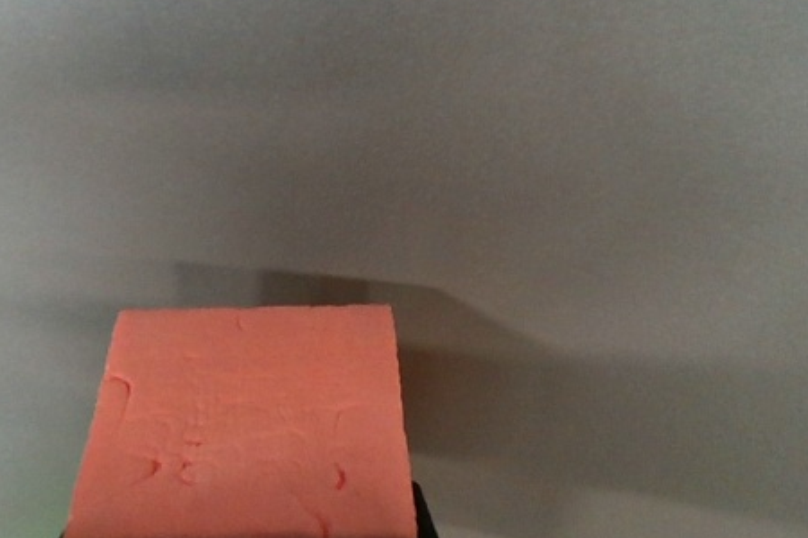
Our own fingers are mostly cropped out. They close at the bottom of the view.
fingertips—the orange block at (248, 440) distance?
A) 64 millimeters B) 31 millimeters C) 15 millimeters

B

